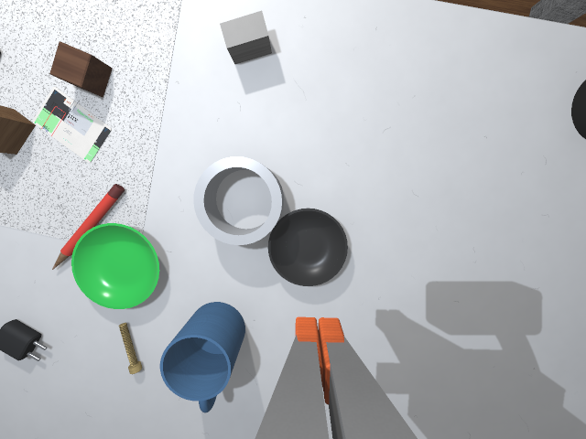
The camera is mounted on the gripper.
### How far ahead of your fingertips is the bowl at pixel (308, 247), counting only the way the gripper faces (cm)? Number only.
23

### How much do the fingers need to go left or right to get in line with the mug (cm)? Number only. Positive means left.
14

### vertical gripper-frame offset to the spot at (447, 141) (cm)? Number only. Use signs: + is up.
13

